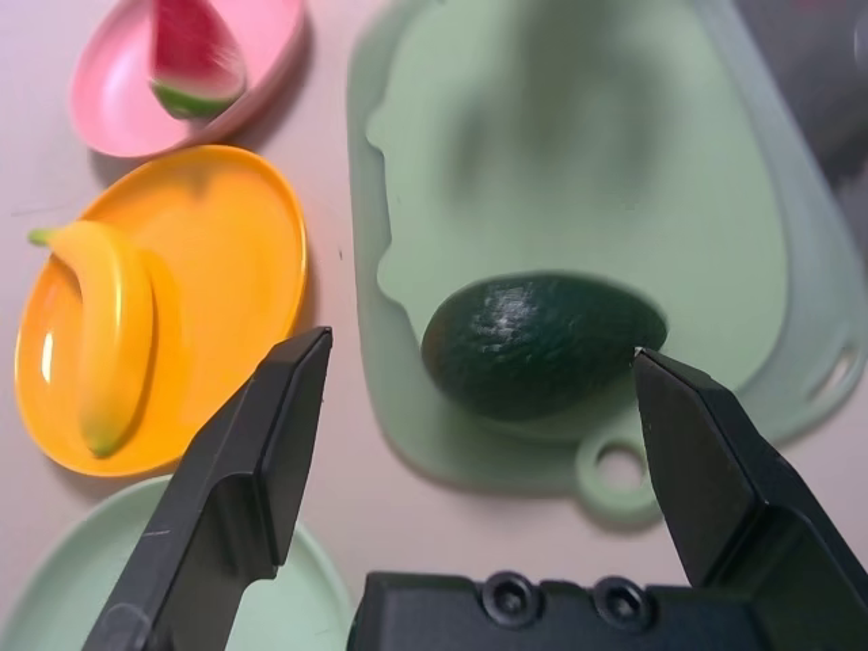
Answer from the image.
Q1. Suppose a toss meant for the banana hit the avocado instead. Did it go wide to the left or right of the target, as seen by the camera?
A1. right

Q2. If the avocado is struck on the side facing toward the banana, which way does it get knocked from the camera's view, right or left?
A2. right

